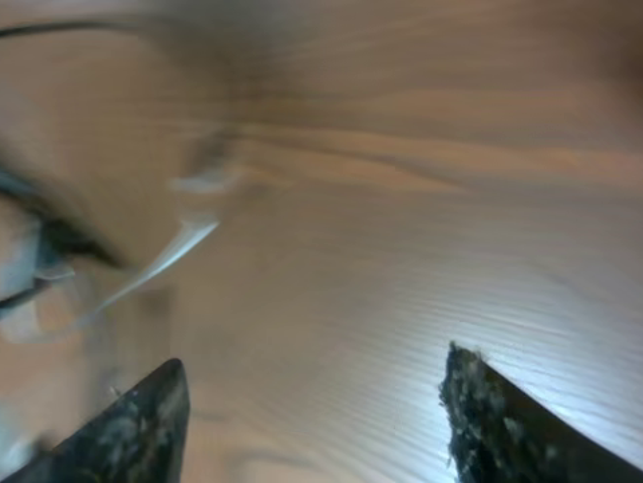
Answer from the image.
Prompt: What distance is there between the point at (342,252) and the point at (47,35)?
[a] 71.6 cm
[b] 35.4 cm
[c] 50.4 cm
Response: [c] 50.4 cm

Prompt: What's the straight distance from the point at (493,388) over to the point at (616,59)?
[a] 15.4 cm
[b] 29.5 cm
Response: [a] 15.4 cm

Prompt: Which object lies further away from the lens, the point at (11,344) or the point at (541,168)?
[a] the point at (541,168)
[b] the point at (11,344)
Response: [b] the point at (11,344)

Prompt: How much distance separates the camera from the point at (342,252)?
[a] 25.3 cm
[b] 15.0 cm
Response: [a] 25.3 cm

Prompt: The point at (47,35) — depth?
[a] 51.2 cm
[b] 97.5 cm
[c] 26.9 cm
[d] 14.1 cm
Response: [a] 51.2 cm

